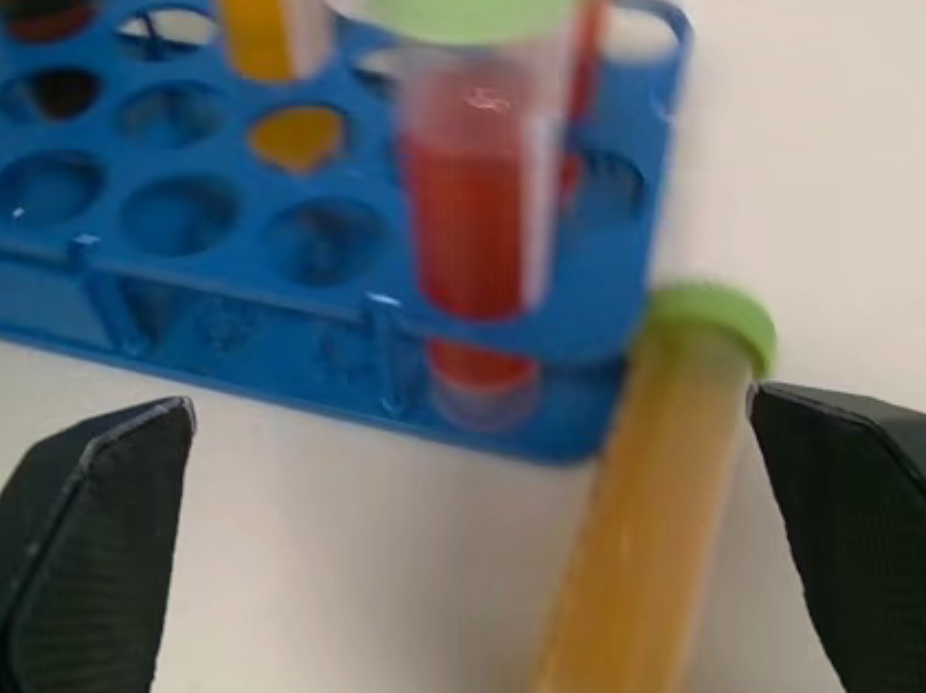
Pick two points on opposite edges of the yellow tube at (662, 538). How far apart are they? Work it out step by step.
True span: about 2.5 cm
Opposite edges: (586, 518), (710, 551)
Span in pixels = sqrt((710 - 586)^2 + (551 - 518)^2) = 128 px
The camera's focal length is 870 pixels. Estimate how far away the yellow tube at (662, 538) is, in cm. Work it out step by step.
Depth = focal length * true span / span in pixels = 870 * 2.5 / 128 = 17.0 cm
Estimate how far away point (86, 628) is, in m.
0.07
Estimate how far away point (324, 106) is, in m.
0.22
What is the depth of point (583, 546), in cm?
17.6
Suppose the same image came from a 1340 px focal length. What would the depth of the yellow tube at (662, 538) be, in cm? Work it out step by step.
Depth = focal length * true span / span in pixels = 1340 * 2.5 / 128 = 26.2 cm
